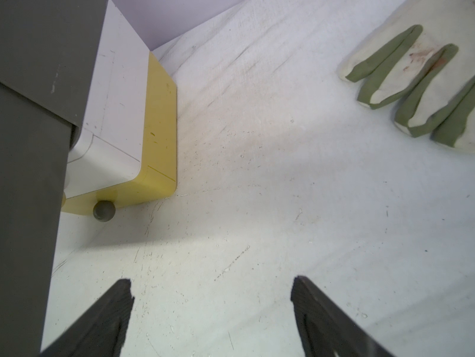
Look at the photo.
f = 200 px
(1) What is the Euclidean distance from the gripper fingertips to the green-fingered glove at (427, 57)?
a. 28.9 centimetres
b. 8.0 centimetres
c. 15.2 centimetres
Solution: a. 28.9 centimetres
